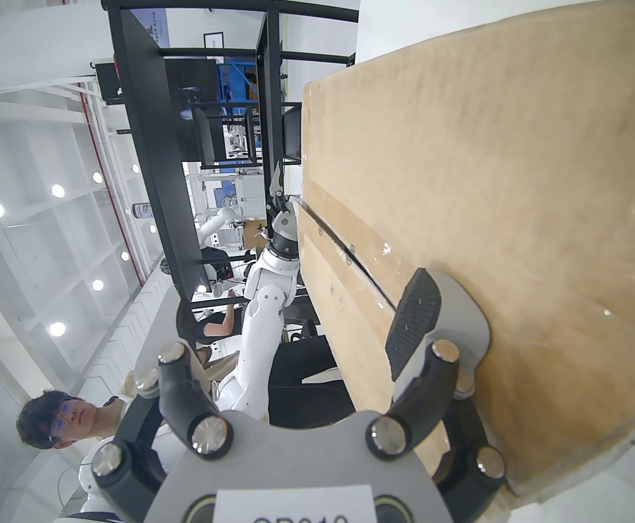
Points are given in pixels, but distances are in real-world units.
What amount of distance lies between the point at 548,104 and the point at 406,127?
0.193ft

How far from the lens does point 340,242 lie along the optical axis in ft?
0.65

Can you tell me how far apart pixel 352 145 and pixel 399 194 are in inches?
2.39

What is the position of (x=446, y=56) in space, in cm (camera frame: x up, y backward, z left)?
(7.2, -7.6, -4.7)

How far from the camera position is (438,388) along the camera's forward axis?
65 millimetres

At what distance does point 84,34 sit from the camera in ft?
7.90

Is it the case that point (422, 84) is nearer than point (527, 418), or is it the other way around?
point (527, 418)

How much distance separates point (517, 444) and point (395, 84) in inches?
5.72

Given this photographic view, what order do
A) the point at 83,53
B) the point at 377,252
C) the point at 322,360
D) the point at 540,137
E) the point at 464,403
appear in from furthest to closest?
the point at 83,53 > the point at 322,360 > the point at 377,252 > the point at 464,403 > the point at 540,137

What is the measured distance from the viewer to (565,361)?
0.06 m

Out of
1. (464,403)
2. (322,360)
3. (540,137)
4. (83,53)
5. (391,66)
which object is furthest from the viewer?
(83,53)

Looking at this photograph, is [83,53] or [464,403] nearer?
[464,403]

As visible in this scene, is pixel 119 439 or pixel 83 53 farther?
pixel 83 53

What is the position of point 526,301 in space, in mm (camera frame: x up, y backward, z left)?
(-11, -65, -61)

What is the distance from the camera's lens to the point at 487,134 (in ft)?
0.23

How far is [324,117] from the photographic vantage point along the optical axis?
7.73 inches

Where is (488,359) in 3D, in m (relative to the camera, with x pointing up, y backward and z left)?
(-0.033, -0.078, -0.060)

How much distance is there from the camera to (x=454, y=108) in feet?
0.26

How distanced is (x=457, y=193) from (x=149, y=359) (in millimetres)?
120

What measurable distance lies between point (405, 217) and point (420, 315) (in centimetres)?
5.2

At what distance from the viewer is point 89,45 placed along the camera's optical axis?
2482mm

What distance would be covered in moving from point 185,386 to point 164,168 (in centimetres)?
76.7

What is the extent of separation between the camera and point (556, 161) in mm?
52
